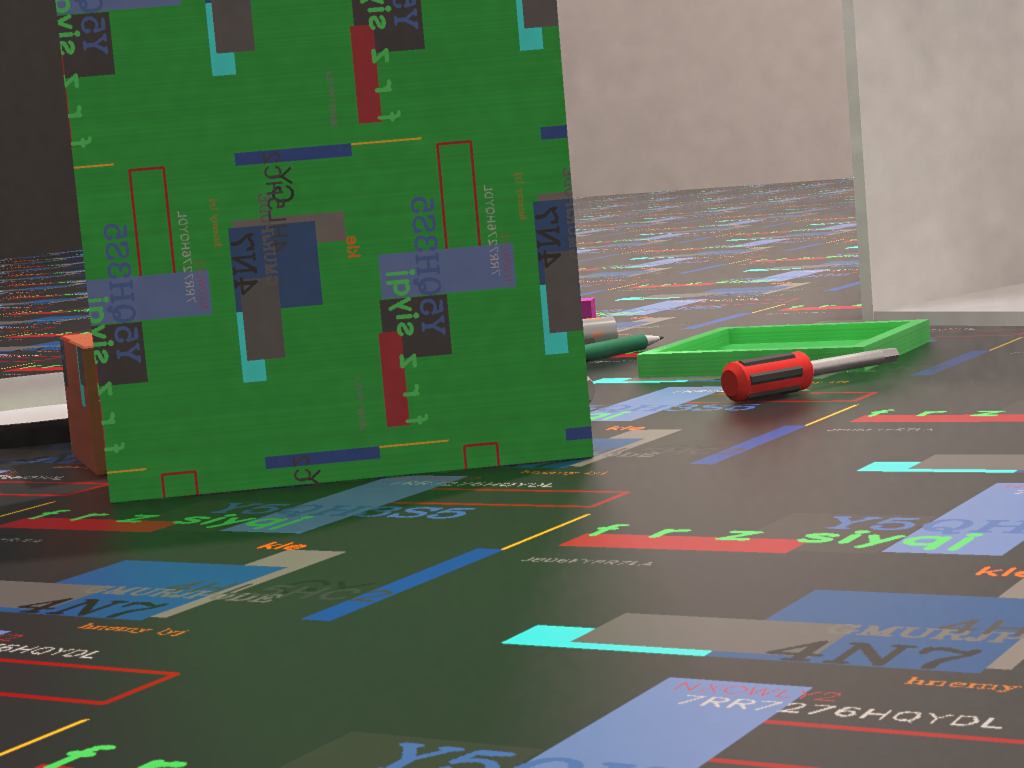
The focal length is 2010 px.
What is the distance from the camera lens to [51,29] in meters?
4.050

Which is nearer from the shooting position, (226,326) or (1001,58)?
(226,326)

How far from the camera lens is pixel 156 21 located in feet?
2.471

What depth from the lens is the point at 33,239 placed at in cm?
399.9

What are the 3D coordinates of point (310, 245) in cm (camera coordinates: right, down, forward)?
(-7.7, -5.3, 76.6)

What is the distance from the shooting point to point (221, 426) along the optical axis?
2.530ft

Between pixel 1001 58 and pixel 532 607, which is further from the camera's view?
pixel 1001 58

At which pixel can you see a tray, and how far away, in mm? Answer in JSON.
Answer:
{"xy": [779, 337], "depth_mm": 1123}

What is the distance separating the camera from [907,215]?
1225mm

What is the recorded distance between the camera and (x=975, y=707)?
0.412m

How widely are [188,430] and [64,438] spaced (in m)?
0.219

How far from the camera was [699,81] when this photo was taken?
4682mm

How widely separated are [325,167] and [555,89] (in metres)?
0.093

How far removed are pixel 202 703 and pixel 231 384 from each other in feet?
1.028

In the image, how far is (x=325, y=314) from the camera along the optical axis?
0.770 m

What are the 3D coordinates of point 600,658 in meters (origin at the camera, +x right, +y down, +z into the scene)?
(0.021, 0.065, 0.477)

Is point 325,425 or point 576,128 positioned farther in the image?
point 576,128

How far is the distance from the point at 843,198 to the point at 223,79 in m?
2.648
